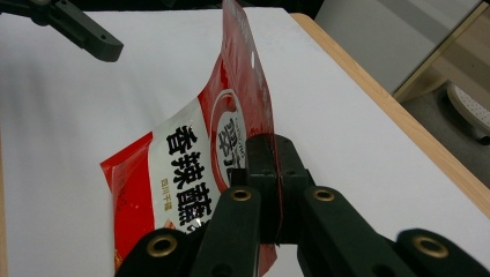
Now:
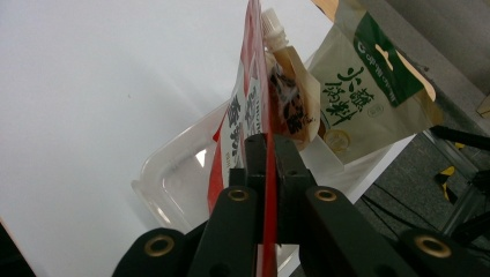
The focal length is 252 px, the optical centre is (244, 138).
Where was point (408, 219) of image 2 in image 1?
out of view
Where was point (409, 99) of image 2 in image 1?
out of view
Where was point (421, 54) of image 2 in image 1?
out of view
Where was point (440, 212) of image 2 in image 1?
out of view
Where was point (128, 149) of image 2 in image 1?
out of view
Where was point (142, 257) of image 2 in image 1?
on the gripper
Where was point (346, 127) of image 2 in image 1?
out of view
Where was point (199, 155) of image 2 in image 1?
out of view
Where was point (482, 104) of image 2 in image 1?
out of view
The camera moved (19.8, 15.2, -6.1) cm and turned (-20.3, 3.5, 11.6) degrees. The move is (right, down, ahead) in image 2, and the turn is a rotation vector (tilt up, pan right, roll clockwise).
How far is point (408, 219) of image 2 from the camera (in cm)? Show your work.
Same point in image 1: out of view, so can't triangulate
Estimated depth: about 102.7 cm
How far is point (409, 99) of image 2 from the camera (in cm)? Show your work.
Same point in image 1: out of view, so can't triangulate
Estimated depth: about 19.0 cm
